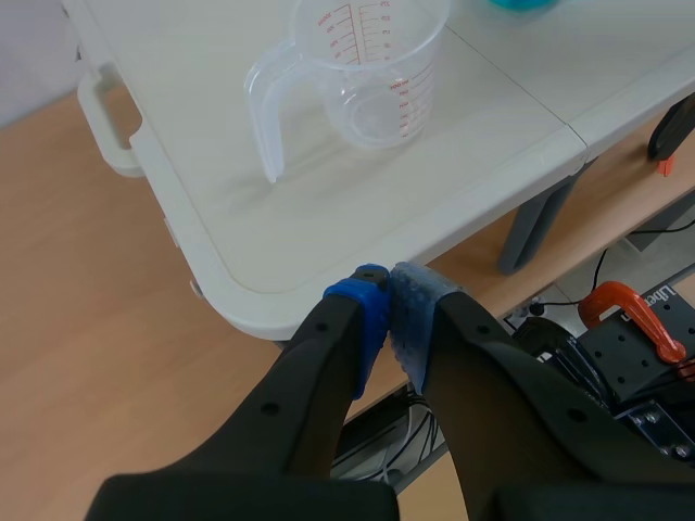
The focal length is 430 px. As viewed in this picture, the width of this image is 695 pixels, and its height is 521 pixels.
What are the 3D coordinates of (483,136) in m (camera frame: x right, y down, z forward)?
(0.094, -0.095, 0.303)

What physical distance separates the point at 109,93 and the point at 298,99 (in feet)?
0.63

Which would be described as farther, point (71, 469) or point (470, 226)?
point (71, 469)

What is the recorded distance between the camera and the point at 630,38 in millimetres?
320

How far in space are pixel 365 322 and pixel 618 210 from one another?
50.7 centimetres

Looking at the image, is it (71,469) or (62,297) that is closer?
(71,469)

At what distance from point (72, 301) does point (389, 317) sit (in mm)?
557

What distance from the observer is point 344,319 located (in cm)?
9.6

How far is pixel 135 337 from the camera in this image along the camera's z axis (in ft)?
1.68

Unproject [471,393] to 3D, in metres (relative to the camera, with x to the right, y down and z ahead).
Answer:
(0.025, 0.026, 0.087)

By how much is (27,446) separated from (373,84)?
53.2cm

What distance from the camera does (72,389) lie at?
1.619 ft

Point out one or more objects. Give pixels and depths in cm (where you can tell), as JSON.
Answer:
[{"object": "orange clamp", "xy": [635, 317], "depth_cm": 41.7}, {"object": "empty beaker", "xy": [364, 67]}]

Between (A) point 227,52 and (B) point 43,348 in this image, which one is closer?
(A) point 227,52

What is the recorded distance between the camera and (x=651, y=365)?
406 millimetres

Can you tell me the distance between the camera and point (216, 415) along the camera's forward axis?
0.47 metres

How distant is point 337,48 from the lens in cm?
29.6

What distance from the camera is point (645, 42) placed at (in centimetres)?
31.7
